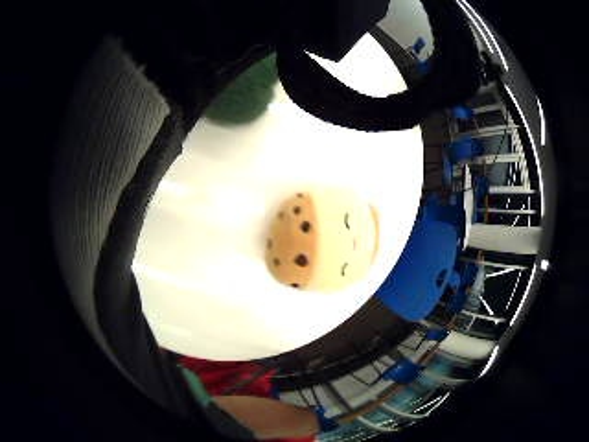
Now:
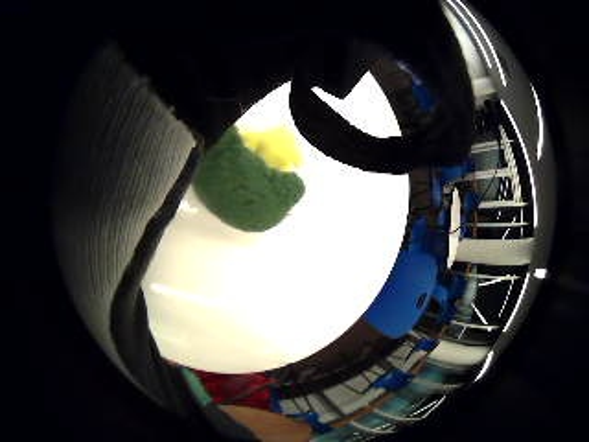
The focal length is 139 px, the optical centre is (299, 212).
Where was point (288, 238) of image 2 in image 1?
[278, 146]
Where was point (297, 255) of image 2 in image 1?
[290, 170]
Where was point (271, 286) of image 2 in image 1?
[252, 211]
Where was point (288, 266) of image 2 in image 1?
[277, 184]
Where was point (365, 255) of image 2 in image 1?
[381, 196]
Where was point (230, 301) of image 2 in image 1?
[194, 228]
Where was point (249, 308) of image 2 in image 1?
[219, 244]
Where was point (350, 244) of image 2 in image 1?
[362, 175]
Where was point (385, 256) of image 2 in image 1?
[404, 209]
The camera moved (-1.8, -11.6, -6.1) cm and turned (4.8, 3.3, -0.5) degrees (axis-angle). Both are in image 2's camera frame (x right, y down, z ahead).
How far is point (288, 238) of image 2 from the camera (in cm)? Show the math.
Match in image 1: (278, 146)
Lens distortion: small
Without the rotation = (278, 146) rotated by (-4.8, -3.3, 0.5) degrees = (271, 159)
Shift in y = 159 − 238 = -79 px
Pixels from centre = 159 − 212 = -53 px
Depth = (focal length × move down − pixels from centre × move ahead) / shift = (139 × (-11.6) − (-53) × (-6.1)) / (-79) = (-1612.4 − 323.3) / (-79) = -1935.7 / (-79) = 24.5 cm
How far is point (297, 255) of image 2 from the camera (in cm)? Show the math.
Match in image 1: (290, 170)
Lens distortion: small
Without the rotation = (290, 170) rotated by (-4.8, -3.3, 0.5) degrees = (283, 182)
Shift in y = 182 − 255 = -73 px
Pixels from centre = 182 − 212 = -30 px
Depth = (focal length × move down − pixels from centre × move ahead) / shift = (139 × (-11.6) − (-30) × (-6.1)) / (-73) = (-1612.4 − 183) / (-73) = -1795.4 / (-73) = 24.6 cm
